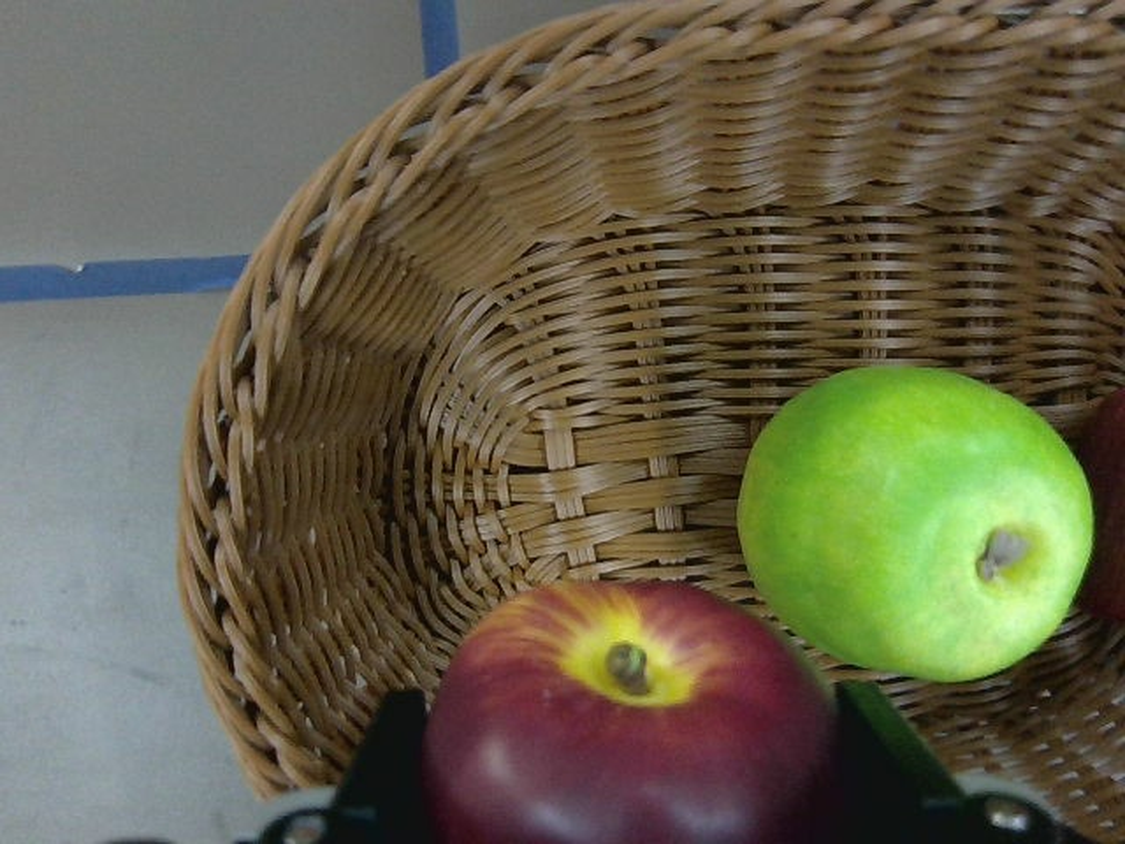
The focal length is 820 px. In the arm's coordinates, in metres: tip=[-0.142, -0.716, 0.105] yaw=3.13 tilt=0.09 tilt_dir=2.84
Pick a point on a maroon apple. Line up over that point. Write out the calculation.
Maroon apple: at (624, 737)
Where the gripper would land: (580, 570)
Gap right in the image: about -0.006 m (as if seen from straight overhead; perspective puts the point's pixel right of the landing spot)
Gap up in the image: about 0.016 m (as if seen from straight overhead; perspective puts the point's pixel below the landing spot)
Image right, in the arm's axes = (cos(yaw), sin(yaw)) = (cos(3.13), sin(3.13)) = (-1.000, 0.012)
Image up, in the arm's axes = (-sin(yaw), cos(yaw)) = (-0.012, -1.000)
Move = gap right * image right + gap up * image up = -0.006 * (-1.000, 0.012) + 0.016 * (-0.012, -1.000) = (0.006, -0.016) m
New position = tip + move = (-0.142, -0.716) + (0.006, -0.016) = (-0.136, -0.732) m
Length of the move = sqrt(0.006^2 + (-0.016)^2) = 0.017 m
Lined up before the move (within 0.02 m)? 0.017 < 0.02, so yes
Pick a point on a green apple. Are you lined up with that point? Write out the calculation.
Green apple: at (914, 521)
Where the gripper would land: (580, 570)
Gap right in the image: about 0.068 m
Gap up in the image: about 0.031 m
Image right, in the arm's axes = (cos(yaw), sin(yaw)) = (cos(3.13), sin(3.13)) = (-1.000, 0.012)
Image up, in the arm's axes = (-sin(yaw), cos(yaw)) = (-0.012, -1.000)
Move = gap right * image right + gap up * image up = 0.068 * (-1.000, 0.012) + 0.031 * (-0.012, -1.000) = (-0.068, -0.030) m
New position = tip + move = (-0.142, -0.716) + (-0.068, -0.030) = (-0.210, -0.746) m
Length of the move = sqrt((-0.068)^2 + (-0.030)^2) = 0.074 m
Lined up (within 0.02 m)? 0.074 >= 0.02, so no
